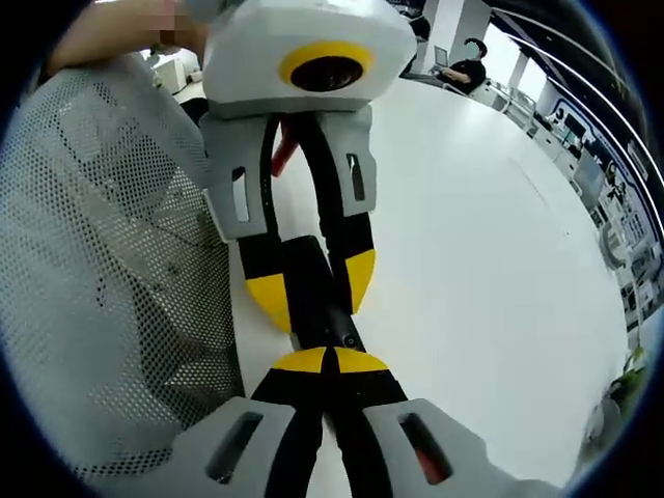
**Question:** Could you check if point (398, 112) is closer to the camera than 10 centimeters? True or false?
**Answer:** False.

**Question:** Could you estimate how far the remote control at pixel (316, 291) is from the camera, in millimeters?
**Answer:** 132 millimeters.

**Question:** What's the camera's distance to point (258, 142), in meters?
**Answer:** 0.086 meters.

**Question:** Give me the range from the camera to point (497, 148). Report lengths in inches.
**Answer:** 14.2 inches.

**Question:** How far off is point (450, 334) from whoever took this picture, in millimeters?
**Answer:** 146 millimeters.

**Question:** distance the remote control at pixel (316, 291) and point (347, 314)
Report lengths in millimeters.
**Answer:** 24 millimeters.

